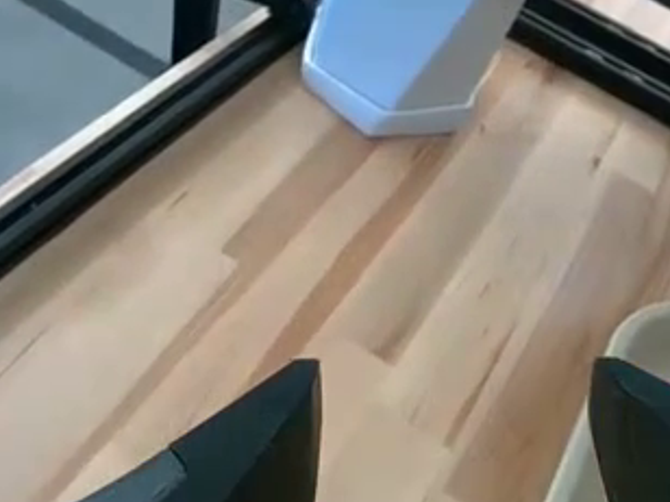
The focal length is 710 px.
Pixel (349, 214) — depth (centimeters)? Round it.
The camera is 43 centimeters from pixel (349, 214).
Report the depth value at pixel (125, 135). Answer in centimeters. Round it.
Close to 41 centimeters.
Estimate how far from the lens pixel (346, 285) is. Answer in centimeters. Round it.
40 centimeters, roughly.
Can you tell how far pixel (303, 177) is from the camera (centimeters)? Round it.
The camera is 44 centimeters from pixel (303, 177).
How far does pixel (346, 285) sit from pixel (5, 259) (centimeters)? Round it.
Around 17 centimeters.
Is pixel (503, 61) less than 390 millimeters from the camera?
No
